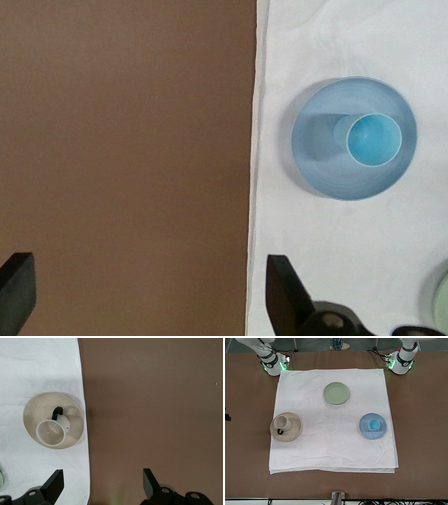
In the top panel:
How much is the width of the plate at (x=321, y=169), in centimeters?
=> approx. 20.0 cm
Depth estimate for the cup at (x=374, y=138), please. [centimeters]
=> approx. 60.0 cm
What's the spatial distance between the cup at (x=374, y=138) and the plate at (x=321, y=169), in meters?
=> approx. 0.092 m
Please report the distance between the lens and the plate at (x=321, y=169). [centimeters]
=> approx. 63.6 cm
